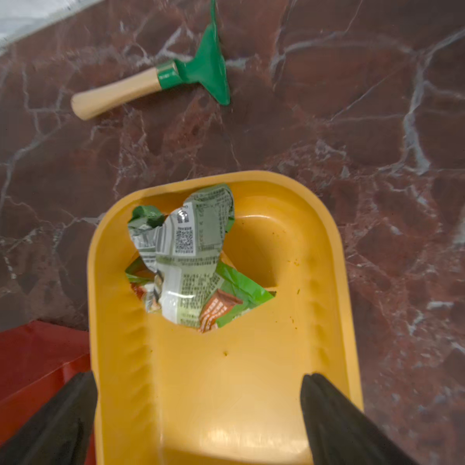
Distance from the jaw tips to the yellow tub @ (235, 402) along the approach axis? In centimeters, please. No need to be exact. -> 7 centimeters
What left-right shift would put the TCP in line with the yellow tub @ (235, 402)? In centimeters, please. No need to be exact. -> right: 3 centimeters
